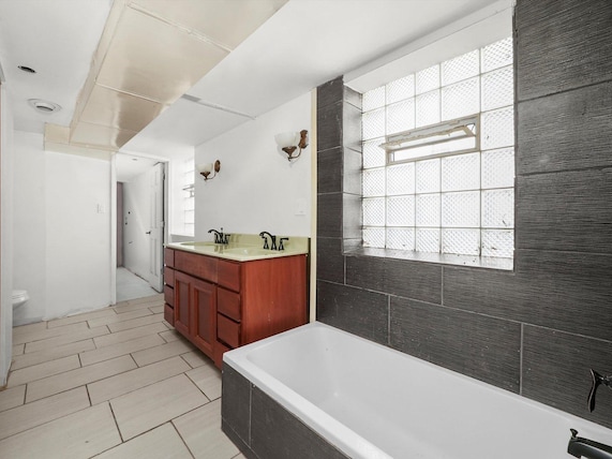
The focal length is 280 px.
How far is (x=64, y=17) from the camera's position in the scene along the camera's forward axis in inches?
57.7

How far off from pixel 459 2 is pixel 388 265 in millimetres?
1373

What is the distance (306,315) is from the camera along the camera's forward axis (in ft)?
7.41

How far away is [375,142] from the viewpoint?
2.08 metres

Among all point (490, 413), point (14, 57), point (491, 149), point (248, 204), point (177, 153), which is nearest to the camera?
point (490, 413)

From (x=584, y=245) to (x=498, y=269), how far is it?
12.2 inches

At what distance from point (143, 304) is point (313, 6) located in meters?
4.01

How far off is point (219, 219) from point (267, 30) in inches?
86.7

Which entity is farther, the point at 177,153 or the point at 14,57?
the point at 177,153

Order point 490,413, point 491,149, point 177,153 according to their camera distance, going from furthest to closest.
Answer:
point 177,153 > point 491,149 > point 490,413

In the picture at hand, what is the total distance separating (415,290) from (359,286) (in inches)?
15.5

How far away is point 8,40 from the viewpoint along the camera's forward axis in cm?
162

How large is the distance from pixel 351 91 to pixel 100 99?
1.84m

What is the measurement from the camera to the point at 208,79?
208 cm

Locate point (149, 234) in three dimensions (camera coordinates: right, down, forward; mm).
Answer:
(-2817, 86, 5091)

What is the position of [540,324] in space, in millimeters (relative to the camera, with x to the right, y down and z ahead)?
(996, 402, 1189)

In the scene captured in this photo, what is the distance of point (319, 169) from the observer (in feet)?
7.11

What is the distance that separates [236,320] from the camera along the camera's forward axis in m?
1.94

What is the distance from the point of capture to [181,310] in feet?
8.74

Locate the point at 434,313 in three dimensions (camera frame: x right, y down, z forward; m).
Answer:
(0.70, 0.45, 1.52)

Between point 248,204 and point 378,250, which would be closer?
point 378,250

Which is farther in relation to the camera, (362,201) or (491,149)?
(362,201)

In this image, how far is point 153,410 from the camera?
1717mm
